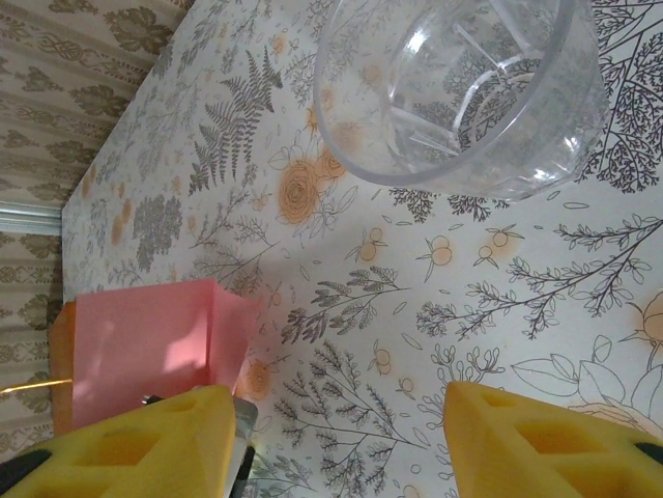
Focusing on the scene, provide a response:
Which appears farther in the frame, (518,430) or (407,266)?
(407,266)

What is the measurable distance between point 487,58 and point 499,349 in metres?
0.14

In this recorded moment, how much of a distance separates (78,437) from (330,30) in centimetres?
13.2

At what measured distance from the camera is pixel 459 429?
84mm

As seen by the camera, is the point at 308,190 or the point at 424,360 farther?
the point at 308,190

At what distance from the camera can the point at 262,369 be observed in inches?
11.77

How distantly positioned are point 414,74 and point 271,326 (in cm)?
19.3

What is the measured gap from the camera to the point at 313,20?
28.4 cm

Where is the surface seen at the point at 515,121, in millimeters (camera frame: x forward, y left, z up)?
(95, -43, 30)

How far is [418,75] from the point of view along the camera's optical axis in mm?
188

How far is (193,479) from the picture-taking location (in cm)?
6.9

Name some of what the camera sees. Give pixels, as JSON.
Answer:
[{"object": "paper", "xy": [145, 337]}, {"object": "clear cup", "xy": [456, 92]}]

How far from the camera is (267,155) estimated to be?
31.2 centimetres

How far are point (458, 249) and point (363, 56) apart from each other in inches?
3.93

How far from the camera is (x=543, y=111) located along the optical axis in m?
0.10

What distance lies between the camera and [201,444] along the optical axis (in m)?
0.07

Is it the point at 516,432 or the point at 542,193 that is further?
the point at 542,193

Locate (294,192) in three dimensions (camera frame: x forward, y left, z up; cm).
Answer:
(28.7, 2.8, 4.0)
